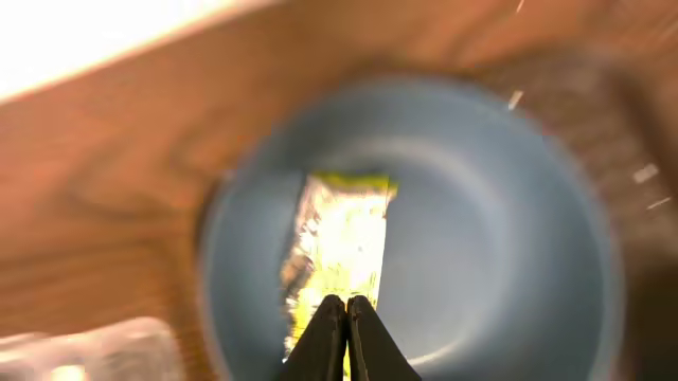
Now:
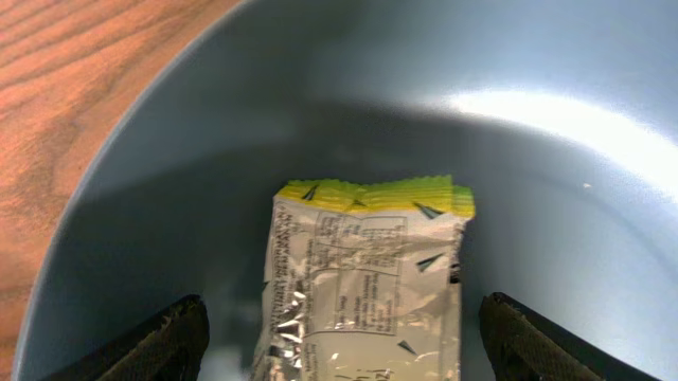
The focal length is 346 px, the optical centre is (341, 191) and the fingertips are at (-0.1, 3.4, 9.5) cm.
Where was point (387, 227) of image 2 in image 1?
[358, 193]
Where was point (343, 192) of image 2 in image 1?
[338, 177]
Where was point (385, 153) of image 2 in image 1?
[360, 164]
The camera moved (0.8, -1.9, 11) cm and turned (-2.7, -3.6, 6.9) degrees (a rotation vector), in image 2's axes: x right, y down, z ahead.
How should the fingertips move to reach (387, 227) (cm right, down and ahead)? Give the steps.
Match in image 1: (358, 193)
Lens distortion: small
Corrected for the turn = (358, 193) rotated by (2.7, 3.6, -6.9) degrees = (379, 173)
Shift in y = 173 - 227 = -54 px
Pixels from centre = 173 - 191 = -18 px
Depth = (focal length * move down - pixels from centre * move ahead) / shift = (346 * (-1.9) - (-18) * 11) / (-54) = (-657.4 - (-198)) / (-54) = -459.4 / (-54) = 8.5 cm
Right of the camera = (x - centre x) * depth / focal length = (387 - 341) * 8.5 / 346 = 1.1 cm
Down from the camera = (y - centre y) * depth / focal length = (227 - 191) * 8.5 / 346 = 0.9 cm
From the fingertips = (right, down, depth) - fingertips = (1.1, 0.9, 8.5) - (-0.1, 3.4, 9.5) = (1.2, -2.5, -1.0) cm
Is that point where the fingertips would close? no
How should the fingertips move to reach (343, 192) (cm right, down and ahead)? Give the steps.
Match in image 1: (338, 177)
Lens distortion: small
Corrected for the turn = (338, 177) rotated by (2.7, 3.6, -6.9) degrees = (357, 160)
Shift in y = 160 - 192 = -32 px
Pixels from centre = 160 - 191 = -31 px
Depth = (focal length * move down - pixels from centre * move ahead) / shift = (346 * (-1.9) - (-31) * 11) / (-32) = (-657.4 - (-341)) / (-32) = -316.4 / (-32) = 9.9 cm
Right of the camera = (x - centre x) * depth / focal length = (343 - 341) * 9.9 / 346 = 0.1 cm
Down from the camera = (y - centre y) * depth / focal length = (192 - 191) * 9.9 / 346 = 0.0 cm
From the fingertips = (right, down, depth) - fingertips = (0.1, 0.0, 9.9) - (-0.1, 3.4, 9.5) = (0.2, -3.4, 0.4) cm
Is that point where the fingertips would close? no
